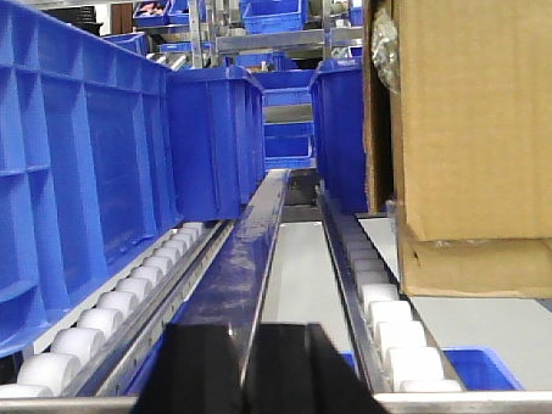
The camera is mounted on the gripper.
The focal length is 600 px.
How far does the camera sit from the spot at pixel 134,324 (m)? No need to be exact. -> That's 0.38 m.
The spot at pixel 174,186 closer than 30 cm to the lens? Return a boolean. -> false
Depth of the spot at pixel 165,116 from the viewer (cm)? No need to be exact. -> The depth is 63 cm.
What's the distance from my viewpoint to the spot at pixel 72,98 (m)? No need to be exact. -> Somewhere near 0.36 m.
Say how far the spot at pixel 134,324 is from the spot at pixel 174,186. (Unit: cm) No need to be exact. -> Close to 31 cm.
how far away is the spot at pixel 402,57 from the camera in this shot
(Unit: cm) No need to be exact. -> Around 34 cm.
